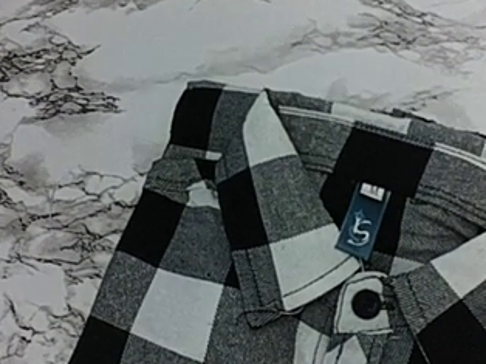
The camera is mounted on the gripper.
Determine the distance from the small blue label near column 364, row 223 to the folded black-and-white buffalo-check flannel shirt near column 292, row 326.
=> Around 5.4 centimeters.
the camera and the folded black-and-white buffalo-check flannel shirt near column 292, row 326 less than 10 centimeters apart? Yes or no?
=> No.
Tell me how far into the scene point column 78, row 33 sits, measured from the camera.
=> The depth is 35.6 centimeters.
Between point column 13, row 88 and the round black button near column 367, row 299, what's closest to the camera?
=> That would be the round black button near column 367, row 299.
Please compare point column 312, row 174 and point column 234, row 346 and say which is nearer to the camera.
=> Point column 234, row 346, I think.
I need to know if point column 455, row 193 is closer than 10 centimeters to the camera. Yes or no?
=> No.
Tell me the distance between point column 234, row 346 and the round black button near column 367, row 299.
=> It comes to 5.9 centimeters.
